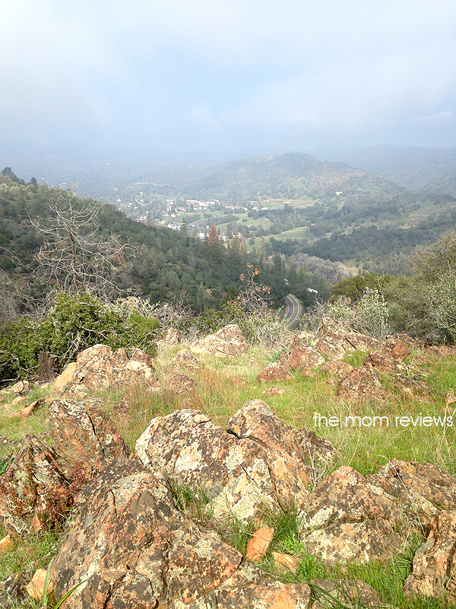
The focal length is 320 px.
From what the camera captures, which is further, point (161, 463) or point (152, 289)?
point (152, 289)

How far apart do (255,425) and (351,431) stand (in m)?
1.33

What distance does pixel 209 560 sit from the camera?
1.80 metres

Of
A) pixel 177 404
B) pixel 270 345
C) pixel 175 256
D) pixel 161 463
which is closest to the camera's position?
pixel 161 463

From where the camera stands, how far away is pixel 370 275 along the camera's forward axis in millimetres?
35438

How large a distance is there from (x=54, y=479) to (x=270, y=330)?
922 cm

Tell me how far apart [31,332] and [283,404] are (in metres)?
8.00

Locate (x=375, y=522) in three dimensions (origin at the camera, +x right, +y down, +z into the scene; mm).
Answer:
(952, 1410, 2084)

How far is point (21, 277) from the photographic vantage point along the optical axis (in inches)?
694

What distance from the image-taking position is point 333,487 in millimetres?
2248

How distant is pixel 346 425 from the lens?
11.6 feet

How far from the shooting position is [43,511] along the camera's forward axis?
240 centimetres

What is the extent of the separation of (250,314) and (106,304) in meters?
6.11

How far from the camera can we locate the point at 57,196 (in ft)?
137

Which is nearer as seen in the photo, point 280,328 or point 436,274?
point 280,328

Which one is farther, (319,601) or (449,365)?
(449,365)

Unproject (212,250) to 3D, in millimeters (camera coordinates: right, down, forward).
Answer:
(-2976, -10236, 61500)

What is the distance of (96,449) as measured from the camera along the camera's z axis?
9.18 ft

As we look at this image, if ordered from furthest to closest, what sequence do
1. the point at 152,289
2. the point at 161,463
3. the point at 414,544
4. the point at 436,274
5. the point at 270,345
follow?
the point at 152,289, the point at 436,274, the point at 270,345, the point at 161,463, the point at 414,544

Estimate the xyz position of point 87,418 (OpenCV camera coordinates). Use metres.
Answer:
(-1.26, 1.02, 2.88)

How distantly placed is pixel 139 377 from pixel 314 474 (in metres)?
3.59

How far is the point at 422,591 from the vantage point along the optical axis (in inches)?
63.4

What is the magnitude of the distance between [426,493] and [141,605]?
6.37 feet
